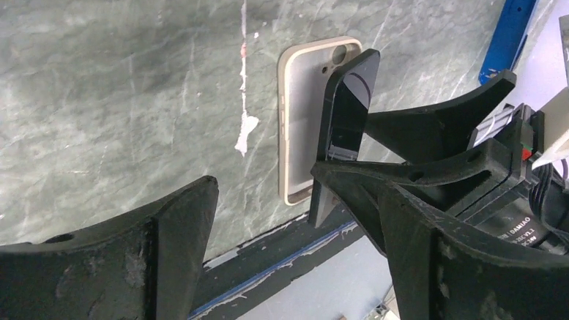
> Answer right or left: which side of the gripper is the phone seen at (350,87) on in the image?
right
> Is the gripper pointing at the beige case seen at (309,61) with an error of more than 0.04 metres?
no
